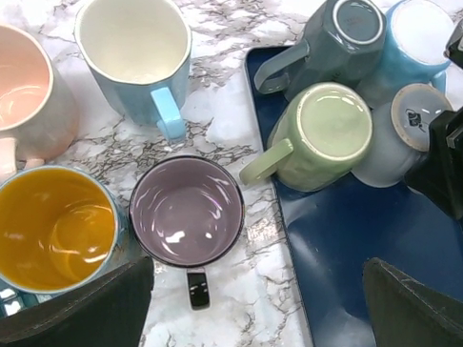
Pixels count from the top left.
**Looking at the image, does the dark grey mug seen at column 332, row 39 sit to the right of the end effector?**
yes

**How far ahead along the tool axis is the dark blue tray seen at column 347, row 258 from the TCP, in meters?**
0.145 m

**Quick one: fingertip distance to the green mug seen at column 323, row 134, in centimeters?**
20.3 cm

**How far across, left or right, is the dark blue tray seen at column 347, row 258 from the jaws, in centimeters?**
8.6 cm to the right

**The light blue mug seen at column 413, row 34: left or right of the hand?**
right

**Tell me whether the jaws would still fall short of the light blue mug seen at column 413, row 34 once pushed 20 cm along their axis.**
yes

